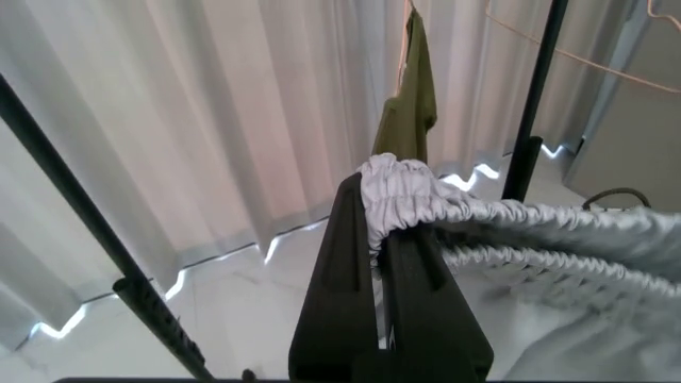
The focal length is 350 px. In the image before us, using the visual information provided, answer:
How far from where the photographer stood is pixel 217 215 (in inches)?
54.22

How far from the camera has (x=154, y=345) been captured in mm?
1212

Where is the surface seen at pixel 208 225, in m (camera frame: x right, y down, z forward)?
(-0.524, 0.125, 1.389)

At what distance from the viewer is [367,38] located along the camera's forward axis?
1.133 meters

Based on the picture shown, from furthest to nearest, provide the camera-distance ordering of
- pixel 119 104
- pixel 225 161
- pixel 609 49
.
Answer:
1. pixel 609 49
2. pixel 225 161
3. pixel 119 104

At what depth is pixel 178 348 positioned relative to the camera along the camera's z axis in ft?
1.954

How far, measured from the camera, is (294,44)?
1.100 metres

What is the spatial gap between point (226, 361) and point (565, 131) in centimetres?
186.7

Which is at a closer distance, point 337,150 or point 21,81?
point 21,81

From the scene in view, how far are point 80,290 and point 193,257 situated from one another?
0.429 m

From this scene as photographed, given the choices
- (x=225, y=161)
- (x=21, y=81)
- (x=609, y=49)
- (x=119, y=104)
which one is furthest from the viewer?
(x=609, y=49)

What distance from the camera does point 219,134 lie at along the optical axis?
1147mm

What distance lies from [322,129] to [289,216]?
428mm

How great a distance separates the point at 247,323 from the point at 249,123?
2.343 ft

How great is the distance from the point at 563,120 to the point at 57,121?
6.775ft

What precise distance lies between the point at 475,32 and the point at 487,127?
0.469 metres

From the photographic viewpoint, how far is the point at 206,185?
1.285 m

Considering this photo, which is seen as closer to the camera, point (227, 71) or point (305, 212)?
point (227, 71)

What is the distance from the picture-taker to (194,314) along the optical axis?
1.293m

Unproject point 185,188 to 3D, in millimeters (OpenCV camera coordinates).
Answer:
(-559, -19, 1262)

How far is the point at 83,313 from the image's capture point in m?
1.340

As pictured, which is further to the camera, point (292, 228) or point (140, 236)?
point (292, 228)

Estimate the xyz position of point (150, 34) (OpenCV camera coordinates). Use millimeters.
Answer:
(-517, -440, 943)
